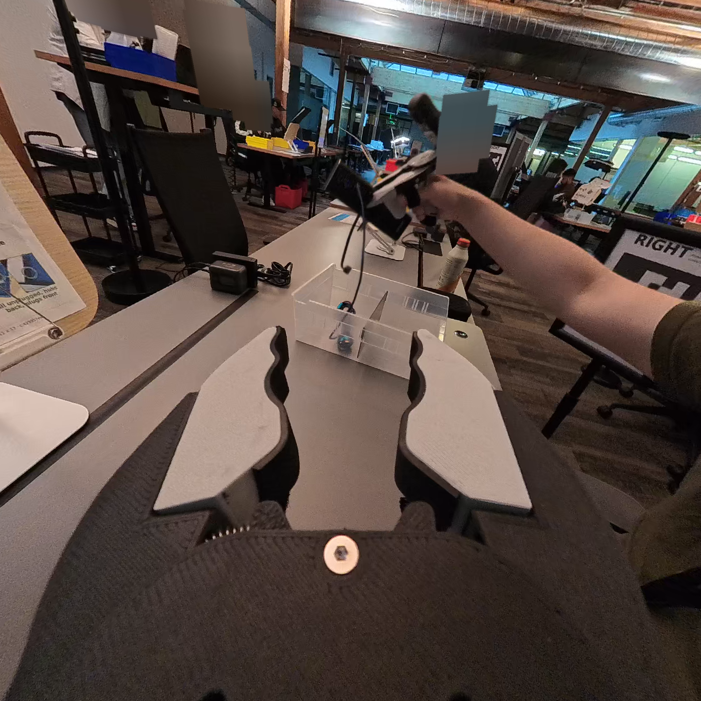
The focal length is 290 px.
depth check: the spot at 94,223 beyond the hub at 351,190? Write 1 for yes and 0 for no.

1

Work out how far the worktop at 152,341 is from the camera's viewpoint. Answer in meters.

0.51 m

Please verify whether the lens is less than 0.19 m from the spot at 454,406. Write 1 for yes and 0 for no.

1

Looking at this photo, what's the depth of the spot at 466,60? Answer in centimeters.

464 cm

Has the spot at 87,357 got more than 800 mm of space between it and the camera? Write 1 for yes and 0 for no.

0

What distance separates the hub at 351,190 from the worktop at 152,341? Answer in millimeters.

432 mm

